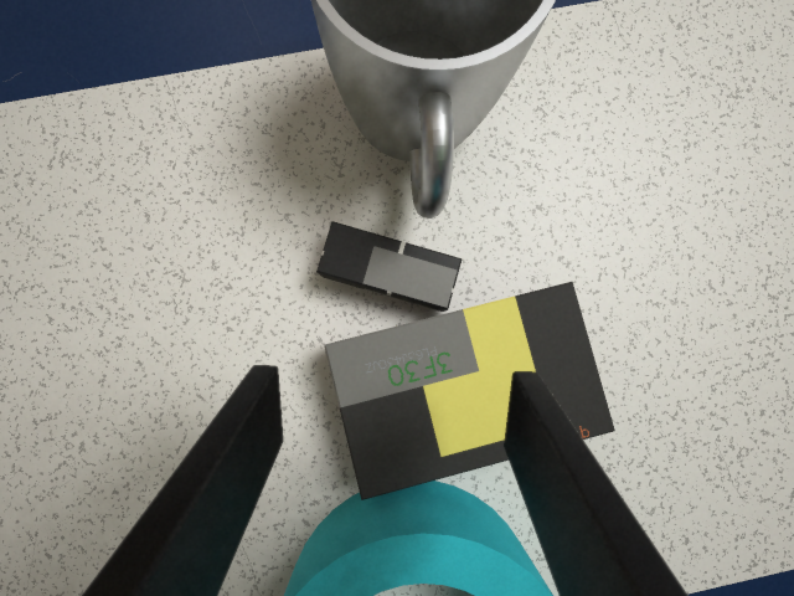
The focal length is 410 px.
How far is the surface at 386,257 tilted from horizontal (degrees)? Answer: 0°
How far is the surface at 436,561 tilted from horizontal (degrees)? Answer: 0°
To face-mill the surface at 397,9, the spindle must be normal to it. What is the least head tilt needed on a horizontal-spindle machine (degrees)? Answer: 9°
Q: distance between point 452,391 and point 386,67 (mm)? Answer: 112 mm
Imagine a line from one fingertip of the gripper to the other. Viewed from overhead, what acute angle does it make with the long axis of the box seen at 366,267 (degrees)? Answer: 15°
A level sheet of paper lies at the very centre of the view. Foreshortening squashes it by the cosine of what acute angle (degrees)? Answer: 5°
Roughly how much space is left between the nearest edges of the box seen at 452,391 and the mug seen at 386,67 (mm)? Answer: 37 mm
